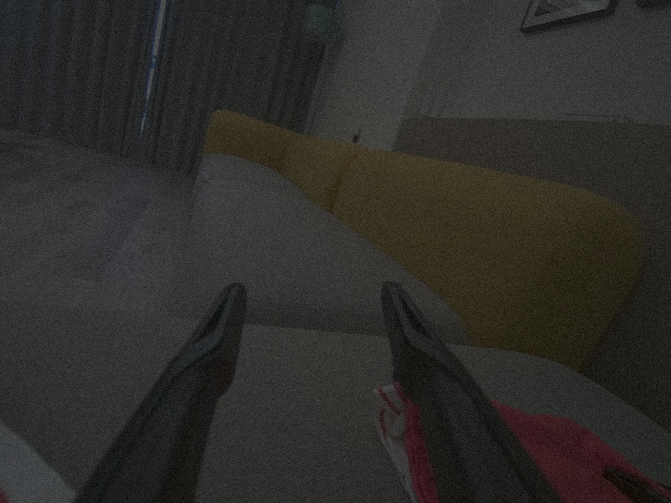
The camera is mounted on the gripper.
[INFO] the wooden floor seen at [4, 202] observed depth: 130.2 cm
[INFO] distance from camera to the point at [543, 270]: 70.7 cm
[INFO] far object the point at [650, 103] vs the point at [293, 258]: the point at [650, 103]
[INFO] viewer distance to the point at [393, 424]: 25.0 cm
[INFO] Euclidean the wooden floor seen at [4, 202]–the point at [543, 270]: 190.7 cm
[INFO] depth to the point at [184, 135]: 314.9 cm
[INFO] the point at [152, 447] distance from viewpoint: 5.6 cm
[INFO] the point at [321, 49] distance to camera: 334.2 cm
